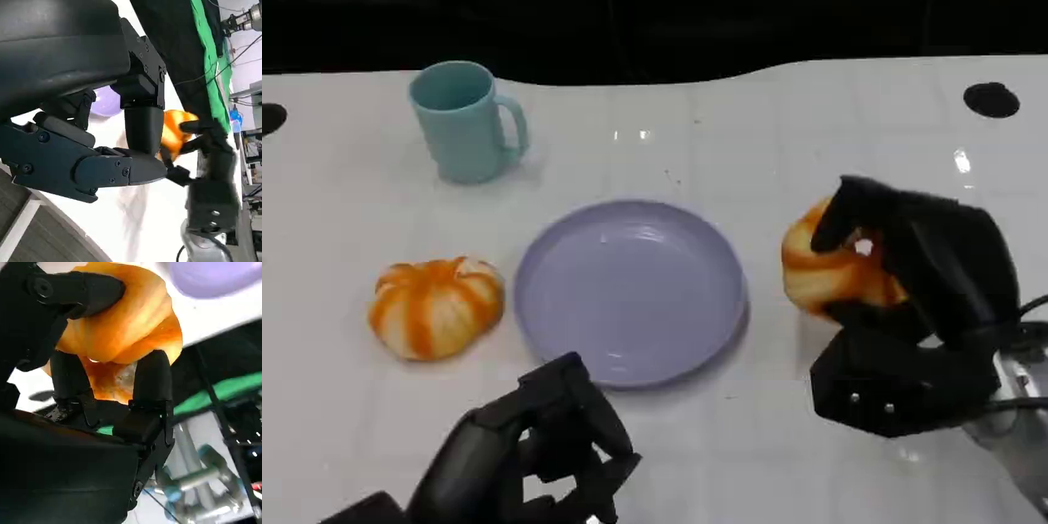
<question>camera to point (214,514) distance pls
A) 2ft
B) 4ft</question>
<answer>B)</answer>
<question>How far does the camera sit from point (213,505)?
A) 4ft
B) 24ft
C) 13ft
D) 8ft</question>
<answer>A)</answer>
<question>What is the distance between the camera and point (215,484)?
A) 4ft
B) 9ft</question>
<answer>A)</answer>
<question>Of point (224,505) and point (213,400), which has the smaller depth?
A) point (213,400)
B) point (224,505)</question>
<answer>A)</answer>
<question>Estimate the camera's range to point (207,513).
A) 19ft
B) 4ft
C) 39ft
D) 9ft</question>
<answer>B)</answer>
